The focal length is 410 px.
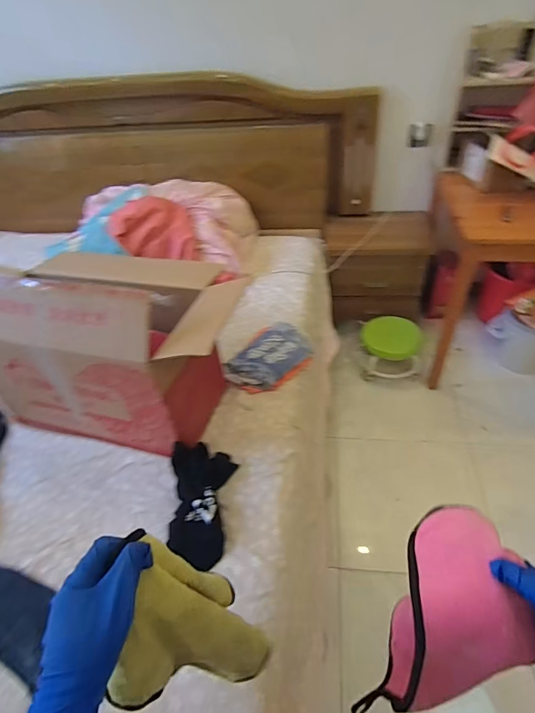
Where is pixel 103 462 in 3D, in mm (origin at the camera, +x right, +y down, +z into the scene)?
(-428, 278, 1079)

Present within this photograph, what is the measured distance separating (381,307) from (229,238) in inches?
30.82

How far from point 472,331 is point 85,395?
1628 mm

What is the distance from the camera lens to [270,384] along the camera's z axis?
1.19 m

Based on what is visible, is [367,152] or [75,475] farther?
[367,152]

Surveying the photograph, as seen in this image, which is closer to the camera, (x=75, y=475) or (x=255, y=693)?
(x=255, y=693)

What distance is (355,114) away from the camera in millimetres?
1654

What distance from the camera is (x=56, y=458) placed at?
42.71 inches

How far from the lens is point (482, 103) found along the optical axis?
1.48 meters

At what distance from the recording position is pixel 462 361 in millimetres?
1876

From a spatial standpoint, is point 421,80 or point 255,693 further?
point 421,80

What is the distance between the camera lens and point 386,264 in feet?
6.30

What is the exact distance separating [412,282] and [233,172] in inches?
43.40

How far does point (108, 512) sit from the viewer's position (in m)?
1.00

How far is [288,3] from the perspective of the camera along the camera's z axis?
2.09 metres

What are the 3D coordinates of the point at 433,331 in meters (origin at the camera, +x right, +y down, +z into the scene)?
(0.703, -0.106, 1.737)

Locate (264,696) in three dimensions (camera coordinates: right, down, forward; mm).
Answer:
(-5, 587, 705)

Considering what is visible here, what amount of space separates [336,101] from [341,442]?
4.505ft

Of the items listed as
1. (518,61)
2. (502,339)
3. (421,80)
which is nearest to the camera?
(518,61)

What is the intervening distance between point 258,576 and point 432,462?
92.1cm

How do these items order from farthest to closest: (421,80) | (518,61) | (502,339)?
(421,80), (502,339), (518,61)

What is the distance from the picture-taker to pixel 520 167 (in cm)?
139.1

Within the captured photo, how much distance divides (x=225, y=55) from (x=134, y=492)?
2.37 metres
